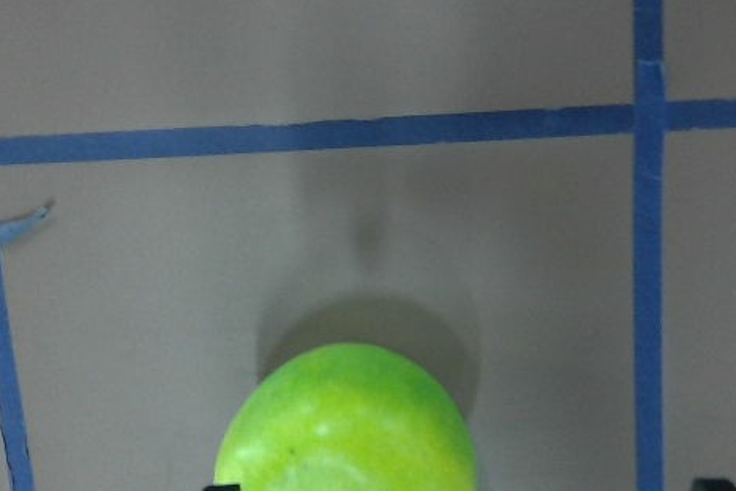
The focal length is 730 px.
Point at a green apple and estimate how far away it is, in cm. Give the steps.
Location: (346, 453)
Edge pixels: (215, 477), (476, 477)
Size in the image = 476 − 215 = 261 px
Physical size ≈ 8.1 cm
Distance from the camera = focal length × physical size ÷ size in the image = 730 × 8.1 ÷ 261 = 22.7 cm
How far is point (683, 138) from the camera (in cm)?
24.5
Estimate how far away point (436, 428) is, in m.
0.222
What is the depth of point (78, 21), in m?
0.248
